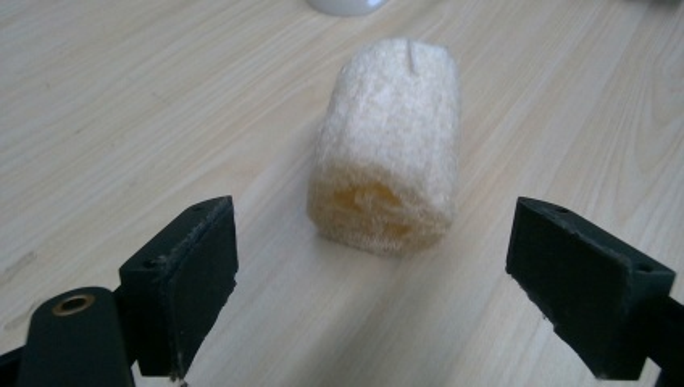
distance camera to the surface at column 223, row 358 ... 0.15 metres
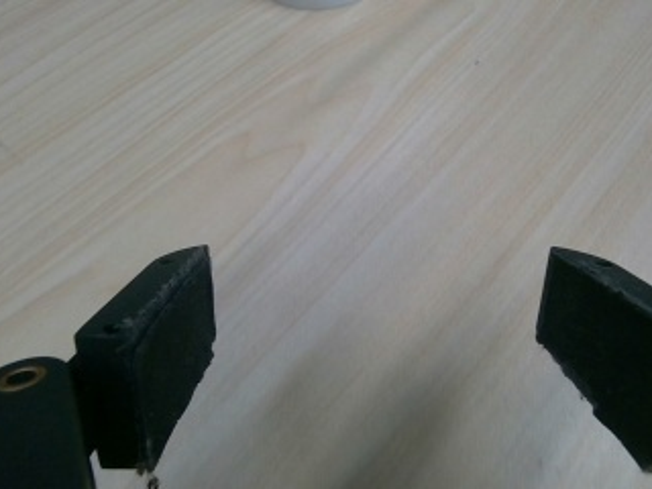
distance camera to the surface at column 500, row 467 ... 0.12 metres
